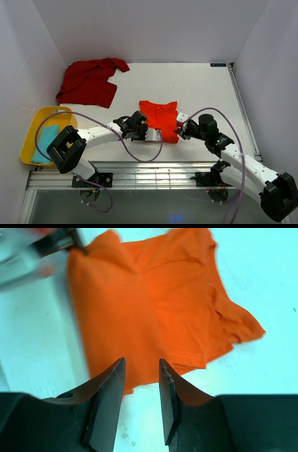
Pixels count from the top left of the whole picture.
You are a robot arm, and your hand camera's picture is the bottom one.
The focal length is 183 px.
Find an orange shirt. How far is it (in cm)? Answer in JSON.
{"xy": [149, 307], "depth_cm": 22.5}
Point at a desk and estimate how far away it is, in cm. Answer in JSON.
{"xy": [261, 270], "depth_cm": 35.4}
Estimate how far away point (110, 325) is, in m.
0.206
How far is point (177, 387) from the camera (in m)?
0.088
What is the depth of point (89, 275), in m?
0.213
